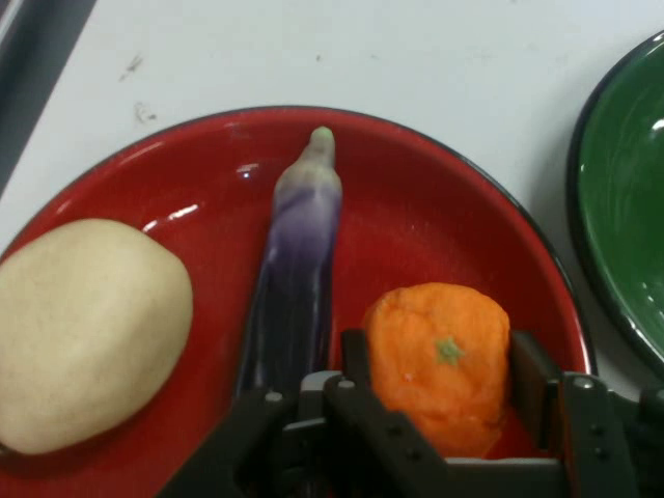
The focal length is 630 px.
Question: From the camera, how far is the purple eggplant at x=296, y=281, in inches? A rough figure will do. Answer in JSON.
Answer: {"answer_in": 9}

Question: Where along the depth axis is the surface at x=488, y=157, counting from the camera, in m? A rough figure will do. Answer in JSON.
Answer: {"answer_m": 0.30}

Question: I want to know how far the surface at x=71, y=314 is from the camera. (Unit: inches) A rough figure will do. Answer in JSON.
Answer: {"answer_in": 8}

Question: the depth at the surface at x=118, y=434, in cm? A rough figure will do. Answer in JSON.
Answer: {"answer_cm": 26}

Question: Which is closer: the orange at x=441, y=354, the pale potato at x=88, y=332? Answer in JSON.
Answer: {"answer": "orange"}

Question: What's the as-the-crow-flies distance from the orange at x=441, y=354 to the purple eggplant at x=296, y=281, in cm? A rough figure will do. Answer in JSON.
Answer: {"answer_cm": 8}

